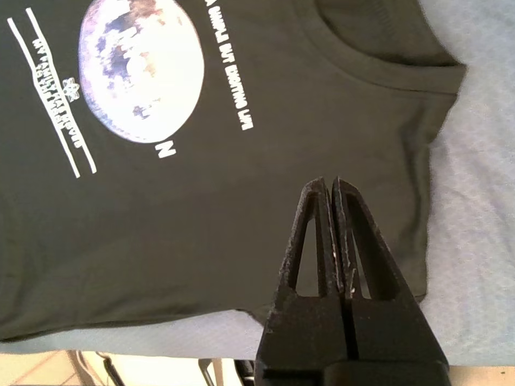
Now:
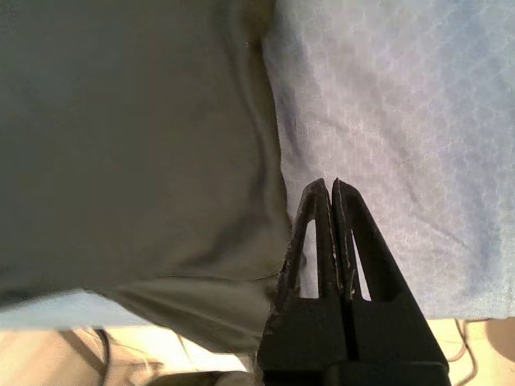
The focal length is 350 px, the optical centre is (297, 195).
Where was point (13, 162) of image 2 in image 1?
[228, 205]
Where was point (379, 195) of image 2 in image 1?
[486, 244]
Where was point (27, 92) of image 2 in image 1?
[261, 161]
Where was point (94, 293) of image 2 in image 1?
[243, 311]
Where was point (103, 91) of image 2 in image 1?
[314, 164]
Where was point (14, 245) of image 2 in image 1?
[196, 266]
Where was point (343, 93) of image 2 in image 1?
[468, 176]
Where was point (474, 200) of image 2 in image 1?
out of view
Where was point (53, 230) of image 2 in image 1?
[233, 256]
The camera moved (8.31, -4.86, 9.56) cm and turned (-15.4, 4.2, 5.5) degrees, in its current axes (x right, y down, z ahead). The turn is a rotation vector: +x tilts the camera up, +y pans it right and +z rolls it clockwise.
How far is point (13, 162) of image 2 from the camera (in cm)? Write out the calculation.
Same point in image 1: (228, 205)
Lens distortion: small
Corrected for the turn = (228, 205) rotated by (15.4, -4.2, -5.5) degrees = (195, 117)
Disparity in x = 195 − 13 = 182 px
Pixels from centre = 195 − 297 = -102 px
Depth = (focal length × move right − pixels from centre × move ahead) / disparity = (350 × 8.31 − (-102) × 9.56) / 182 = (2908.5 − (-975.12)) / 182 = 3883.62 / 182 = 21.3 cm
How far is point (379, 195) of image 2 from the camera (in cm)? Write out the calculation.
Same point in image 1: (486, 244)
Lens distortion: small
Corrected for the turn = (486, 244) rotated by (15.4, -4.2, -5.5) degrees = (454, 133)
Disparity in x = 454 − 379 = 75 px
Pixels from centre = 454 − 297 = 157 px
Depth = (focal length × move right − pixels from centre × move ahead) / disparity = (350 × 8.31 − 157 × 9.56) / 75 = (2908.5 − 1500.92) / 75 = 1407.58 / 75 = 18.8 cm
